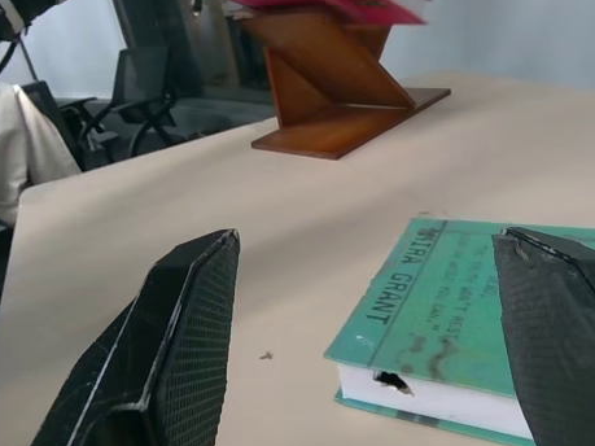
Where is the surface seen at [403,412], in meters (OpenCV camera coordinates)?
(0.057, 0.101, 0.276)

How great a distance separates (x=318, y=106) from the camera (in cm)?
82.3

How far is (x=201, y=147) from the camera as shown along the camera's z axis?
31.71 inches

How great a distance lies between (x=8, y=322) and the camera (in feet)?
1.479

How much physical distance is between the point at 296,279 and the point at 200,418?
0.340 m

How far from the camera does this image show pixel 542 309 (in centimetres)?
8.0

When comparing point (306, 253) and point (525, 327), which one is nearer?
point (525, 327)

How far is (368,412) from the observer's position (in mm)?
285

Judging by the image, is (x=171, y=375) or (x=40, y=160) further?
(x=40, y=160)

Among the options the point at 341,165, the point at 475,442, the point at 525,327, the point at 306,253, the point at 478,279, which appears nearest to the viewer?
the point at 525,327

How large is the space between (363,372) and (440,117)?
0.504m

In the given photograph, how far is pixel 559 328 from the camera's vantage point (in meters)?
0.073

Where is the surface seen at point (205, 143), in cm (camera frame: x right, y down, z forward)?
(-14.6, -12.8, 81.7)

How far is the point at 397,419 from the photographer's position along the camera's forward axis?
277 mm

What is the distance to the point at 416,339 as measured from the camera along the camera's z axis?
0.282 meters

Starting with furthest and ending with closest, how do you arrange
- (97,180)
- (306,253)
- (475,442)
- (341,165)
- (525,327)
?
(97,180)
(341,165)
(306,253)
(475,442)
(525,327)

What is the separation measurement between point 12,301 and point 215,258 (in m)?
0.467

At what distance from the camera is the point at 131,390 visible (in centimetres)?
6.2

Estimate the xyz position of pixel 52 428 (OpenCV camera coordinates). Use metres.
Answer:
(-0.028, 0.024, 0.061)

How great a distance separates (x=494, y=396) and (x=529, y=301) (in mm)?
175

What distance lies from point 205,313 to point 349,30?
23.70 inches

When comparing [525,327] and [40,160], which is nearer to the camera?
[525,327]

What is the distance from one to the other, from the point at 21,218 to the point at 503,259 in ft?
2.323
